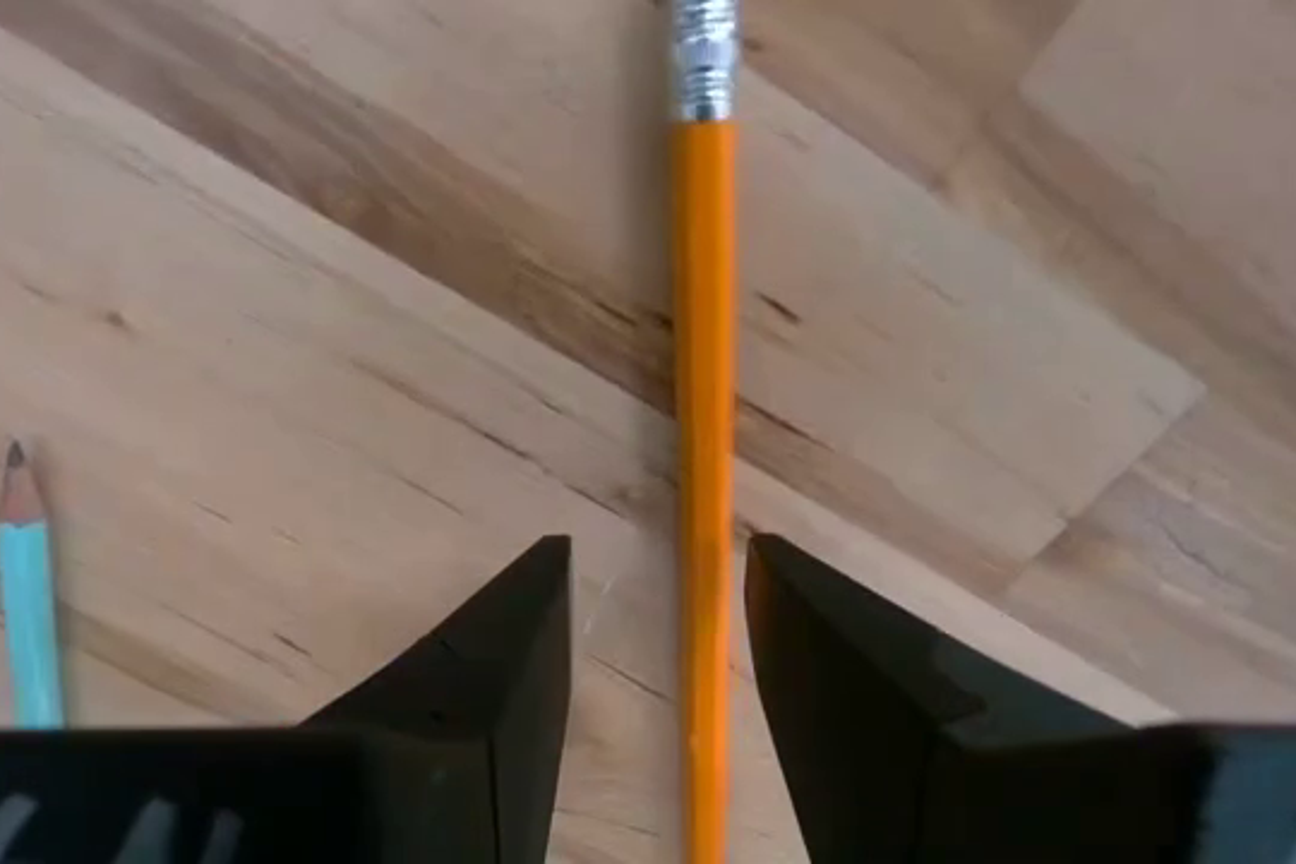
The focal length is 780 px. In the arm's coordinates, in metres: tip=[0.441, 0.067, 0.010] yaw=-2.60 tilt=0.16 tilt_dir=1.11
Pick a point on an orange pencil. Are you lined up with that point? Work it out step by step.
Orange pencil: at (704, 409)
Spot straight below the gripper: (673, 523)
Offset right in the image ≈ 0.004 m
Offset up in the image ≈ 0.020 m
Image right, in the arm's axes = (cos(yaw), sin(yaw)) = (cos(-2.60), sin(-2.60)) = (-0.857, -0.516)
Image up, in the arm's axes = (-sin(yaw), cos(yaw)) = (0.516, -0.857)
Move = offset right × image right + offset up × image up = 0.004 × (-0.857, -0.516) + 0.020 × (0.516, -0.857) = (0.007, -0.019) m
Target = tip + move = (0.441, 0.067) + (0.007, -0.019) = (0.448, 0.048) m
Distance to move = √(0.007² + (-0.019)²) = 0.02025 m
Lined up (within 0.02 m)? 0.02025 ≥ 0.02, so no
